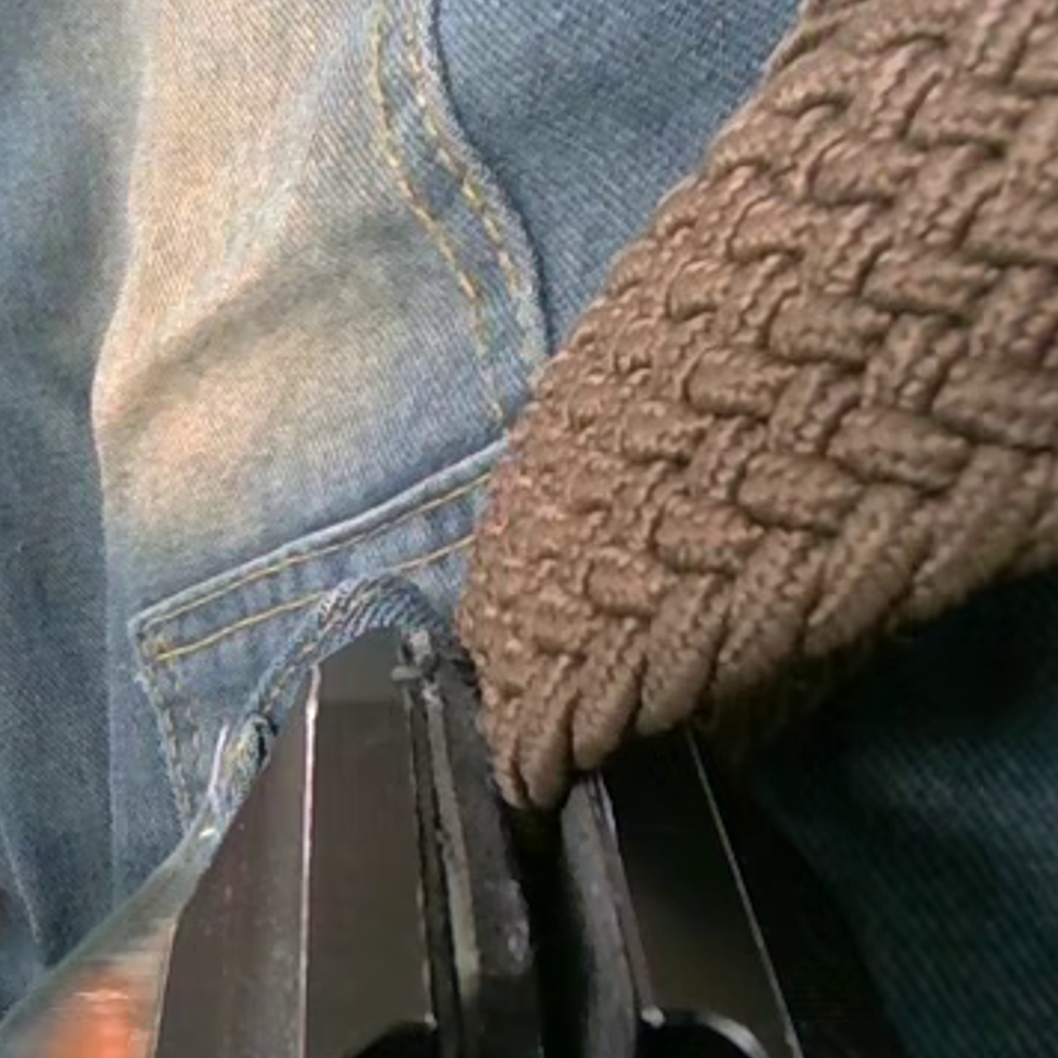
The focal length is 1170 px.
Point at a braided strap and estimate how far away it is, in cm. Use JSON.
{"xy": [857, 387], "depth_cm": 6.0}
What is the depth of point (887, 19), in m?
0.063
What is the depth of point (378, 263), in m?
0.121
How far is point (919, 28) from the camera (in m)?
0.061
